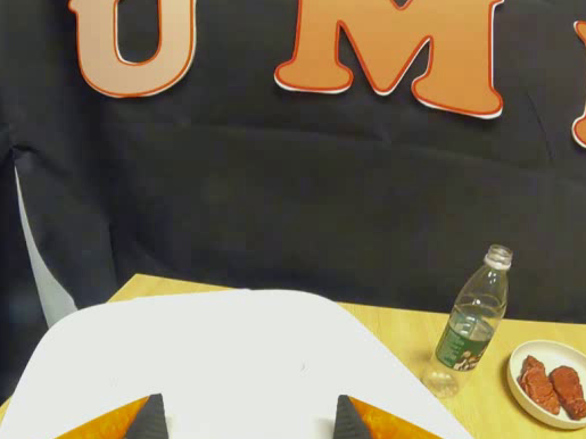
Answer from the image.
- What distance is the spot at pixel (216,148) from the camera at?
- 0.61 m
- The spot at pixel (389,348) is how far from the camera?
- 0.54 m
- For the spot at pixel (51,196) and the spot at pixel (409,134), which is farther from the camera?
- the spot at pixel (51,196)
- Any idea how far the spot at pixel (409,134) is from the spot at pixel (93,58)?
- 0.61 m
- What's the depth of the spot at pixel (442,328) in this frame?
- 0.59 m
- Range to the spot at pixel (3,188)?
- 0.66 m
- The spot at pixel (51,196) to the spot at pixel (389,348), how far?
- 0.84 m
